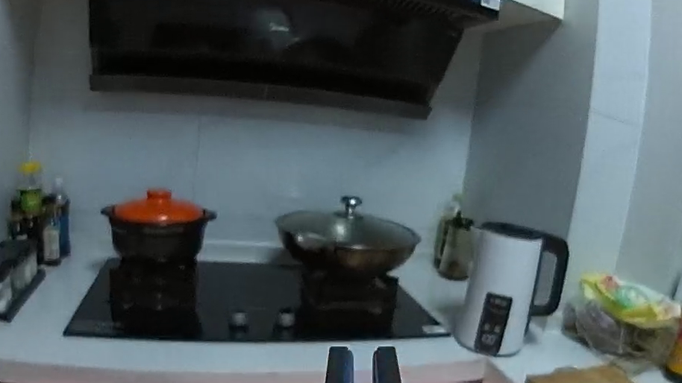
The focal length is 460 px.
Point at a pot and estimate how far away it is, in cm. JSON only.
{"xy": [347, 243], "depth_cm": 90.3}
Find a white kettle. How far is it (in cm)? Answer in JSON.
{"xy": [501, 293], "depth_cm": 81.2}
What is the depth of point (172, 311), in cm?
83.7
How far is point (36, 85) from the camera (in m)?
0.93
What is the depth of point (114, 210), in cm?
84.1
